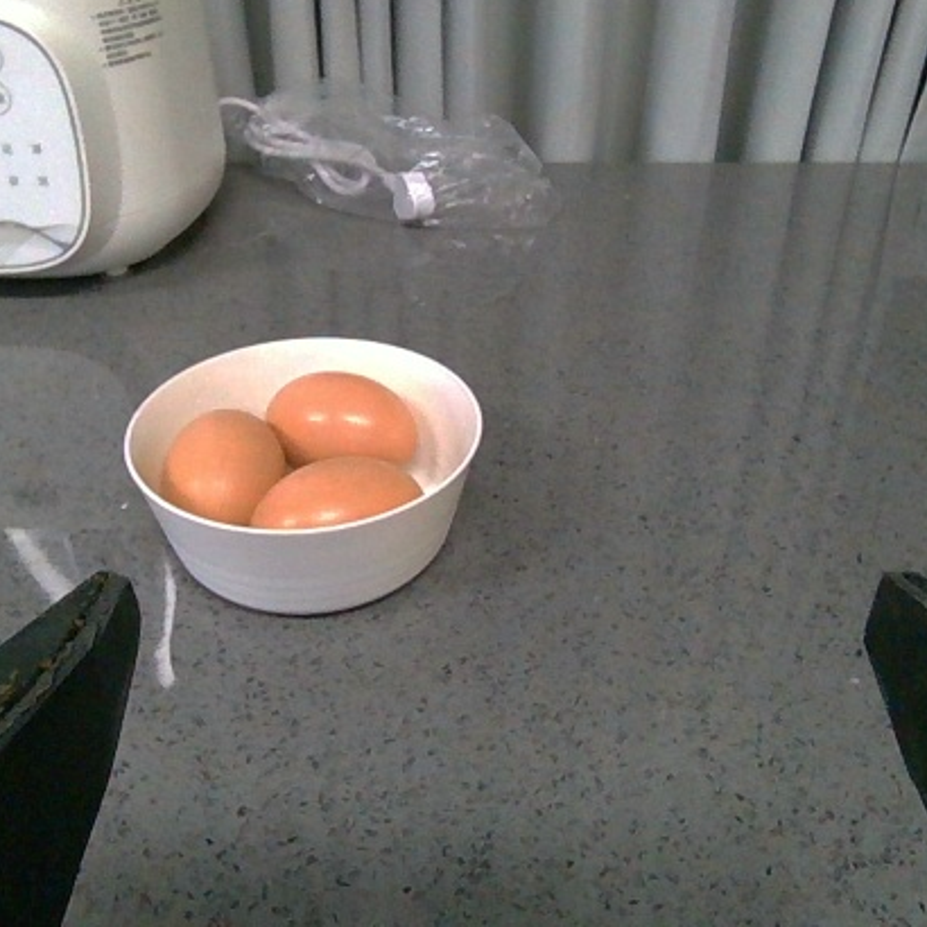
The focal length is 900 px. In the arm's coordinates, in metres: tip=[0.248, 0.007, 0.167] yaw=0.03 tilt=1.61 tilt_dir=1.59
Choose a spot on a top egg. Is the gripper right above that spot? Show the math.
Top egg: at (333, 412)
Where the gripper would land: below the image
Offset right in the image ≈ -0.038 m
Offset up in the image ≈ 0.197 m
Image right, in the arm's axes = (cos(yaw), sin(yaw)) = (cos(0.03), sin(0.03)) = (1.000, 0.030)
Image up, in the arm's axes = (-sin(yaw), cos(yaw)) = (-0.030, 1.000)
Move = offset right × image right + offset up × image up = -0.038 × (1.000, 0.030) + 0.197 × (-0.030, 1.000) = (-0.044, 0.196) m
Target = tip + move = (0.248, 0.007) + (-0.044, 0.196) = (0.204, 0.203) m
Distance to move = √((-0.044)² + 0.196²) = 0.201 m
Lined up (within 0.02 m)? 0.201 ≥ 0.02, so no
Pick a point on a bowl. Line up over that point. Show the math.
Bowl: at (317, 570)
Where the gripper would land: below the image
Offset right in the image ≈ -0.039 m
Offset up in the image ≈ 0.132 m
Image right, in the arm's axes = (cos(yaw), sin(yaw)) = (cos(0.03), sin(0.03)) = (1.000, 0.030)
Image up, in the arm's axes = (-sin(yaw), cos(yaw)) = (-0.030, 1.000)
Move = offset right × image right + offset up × image up = -0.039 × (1.000, 0.030) + 0.132 × (-0.030, 1.000) = (-0.043, 0.131) m
Target = tip + move = (0.248, 0.007) + (-0.043, 0.131) = (0.205, 0.138) m
Distance to move = √((-0.043)² + 0.131²) = 0.138 m
Already lined up (within 0.02 m)? 0.138 ≥ 0.02, so no
